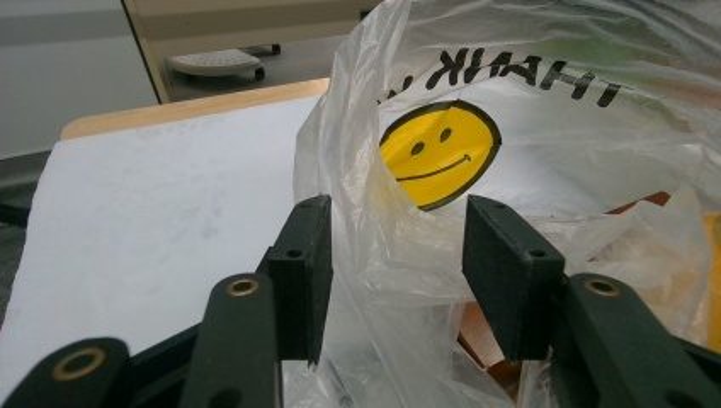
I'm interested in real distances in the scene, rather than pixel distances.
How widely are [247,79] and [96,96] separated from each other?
0.738 metres

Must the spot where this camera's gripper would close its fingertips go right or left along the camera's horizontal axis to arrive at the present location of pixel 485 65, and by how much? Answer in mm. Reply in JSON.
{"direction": "right", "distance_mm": 63}

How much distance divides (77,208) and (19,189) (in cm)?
129.2

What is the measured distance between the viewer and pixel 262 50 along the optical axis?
2.026 metres

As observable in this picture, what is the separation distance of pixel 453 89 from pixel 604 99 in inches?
3.52

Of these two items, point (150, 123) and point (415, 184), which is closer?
point (415, 184)

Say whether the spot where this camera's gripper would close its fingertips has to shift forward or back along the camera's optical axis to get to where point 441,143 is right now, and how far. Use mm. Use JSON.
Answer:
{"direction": "forward", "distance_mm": 142}

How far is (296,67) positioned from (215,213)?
1.820 metres

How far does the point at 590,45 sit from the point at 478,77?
59 mm

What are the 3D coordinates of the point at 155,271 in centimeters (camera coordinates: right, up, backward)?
(-13.8, -4.5, -24.7)

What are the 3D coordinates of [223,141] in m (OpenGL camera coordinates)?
(-0.136, 0.062, -0.364)

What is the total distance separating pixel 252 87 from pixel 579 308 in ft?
6.108

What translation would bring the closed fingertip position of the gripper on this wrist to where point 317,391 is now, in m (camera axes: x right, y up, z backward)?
(-0.032, -0.086, -0.070)

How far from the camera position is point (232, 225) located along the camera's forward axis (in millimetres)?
280

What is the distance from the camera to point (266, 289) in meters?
0.066

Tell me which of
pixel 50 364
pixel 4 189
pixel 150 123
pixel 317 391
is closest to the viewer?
pixel 50 364

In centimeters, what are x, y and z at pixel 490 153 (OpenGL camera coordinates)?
(9.5, 3.7, -27.1)

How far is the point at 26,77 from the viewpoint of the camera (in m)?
1.075

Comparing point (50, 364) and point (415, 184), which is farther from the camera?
point (415, 184)

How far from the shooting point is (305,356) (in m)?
0.078

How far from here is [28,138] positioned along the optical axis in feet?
3.838

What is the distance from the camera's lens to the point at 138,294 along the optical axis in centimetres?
23.2

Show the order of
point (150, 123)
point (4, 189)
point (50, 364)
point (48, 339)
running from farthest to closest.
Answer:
point (4, 189), point (150, 123), point (48, 339), point (50, 364)

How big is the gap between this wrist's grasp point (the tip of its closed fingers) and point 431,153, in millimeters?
154

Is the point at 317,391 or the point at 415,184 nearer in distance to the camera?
the point at 317,391

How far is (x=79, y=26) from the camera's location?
1.067m

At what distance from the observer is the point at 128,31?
113.4 cm
